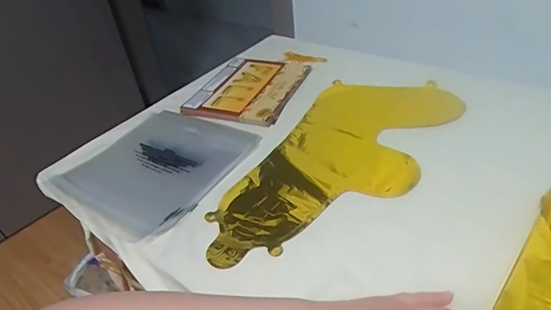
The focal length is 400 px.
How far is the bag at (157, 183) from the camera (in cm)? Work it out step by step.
Opposite edges: (107, 233), (258, 134)
Physical size ~ 25.4 cm
Size in the image = sqrt((258 - 107)**2 + (233 - 134)**2) = 181 px
Depth = focal length * physical size / size in the image = 400 * 25.4 / 181 = 56.1 cm
